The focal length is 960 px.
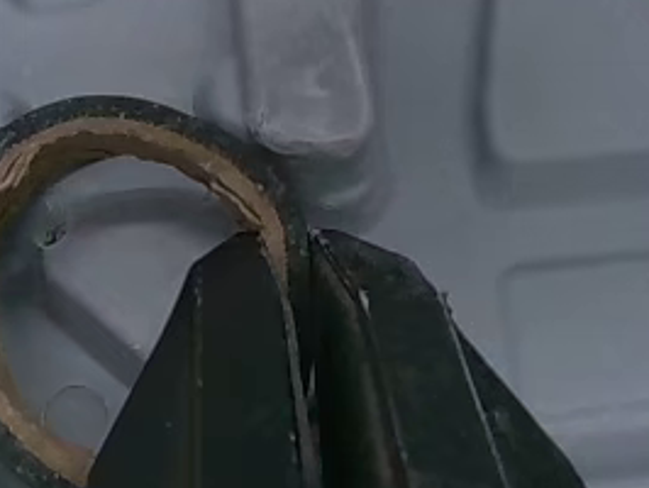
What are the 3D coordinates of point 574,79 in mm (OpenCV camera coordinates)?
(31, -21, 121)

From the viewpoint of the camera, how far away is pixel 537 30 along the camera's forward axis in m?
0.122

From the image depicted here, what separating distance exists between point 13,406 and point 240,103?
4.2cm

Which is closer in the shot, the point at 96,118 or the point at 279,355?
the point at 279,355

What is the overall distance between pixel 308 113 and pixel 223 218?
16 millimetres

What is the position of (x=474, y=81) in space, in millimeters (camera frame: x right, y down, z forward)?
(19, -21, 122)

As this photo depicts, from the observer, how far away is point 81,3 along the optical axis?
12.0 cm

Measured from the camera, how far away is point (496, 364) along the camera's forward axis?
0.382 feet

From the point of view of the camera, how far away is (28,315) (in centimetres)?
10.8

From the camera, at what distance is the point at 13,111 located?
113mm

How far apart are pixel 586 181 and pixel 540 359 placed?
2.2 centimetres

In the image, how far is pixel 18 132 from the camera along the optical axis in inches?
3.96

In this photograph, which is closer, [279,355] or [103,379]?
[279,355]

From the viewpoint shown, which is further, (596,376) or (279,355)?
(596,376)

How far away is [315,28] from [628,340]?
5.2cm

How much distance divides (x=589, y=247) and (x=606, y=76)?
0.84 inches

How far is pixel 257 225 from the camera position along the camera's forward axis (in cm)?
10.2

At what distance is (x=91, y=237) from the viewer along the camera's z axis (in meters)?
0.110

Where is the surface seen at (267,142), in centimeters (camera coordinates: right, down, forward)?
(-0.7, -1.2, 10.8)

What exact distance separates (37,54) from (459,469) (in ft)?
0.260

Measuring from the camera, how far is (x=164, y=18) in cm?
11.9
